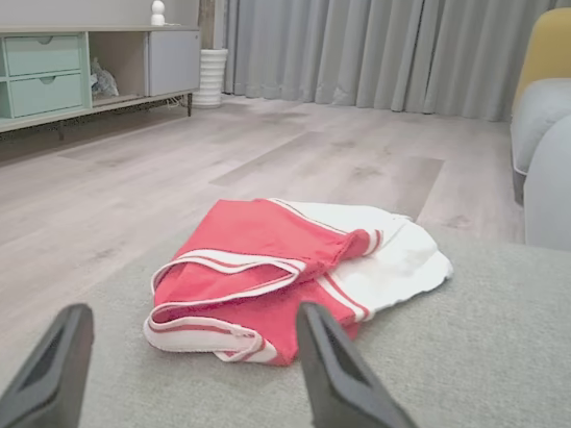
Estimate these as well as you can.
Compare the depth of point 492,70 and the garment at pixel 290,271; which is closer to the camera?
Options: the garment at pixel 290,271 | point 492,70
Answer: the garment at pixel 290,271
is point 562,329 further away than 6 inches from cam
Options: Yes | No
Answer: Yes
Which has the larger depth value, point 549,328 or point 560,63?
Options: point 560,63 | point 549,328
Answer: point 560,63
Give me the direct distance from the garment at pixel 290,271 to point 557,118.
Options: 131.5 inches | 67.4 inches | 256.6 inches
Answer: 67.4 inches
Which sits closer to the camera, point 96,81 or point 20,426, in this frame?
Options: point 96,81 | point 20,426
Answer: point 20,426
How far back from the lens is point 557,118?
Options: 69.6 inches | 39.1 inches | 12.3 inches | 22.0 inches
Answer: 69.6 inches
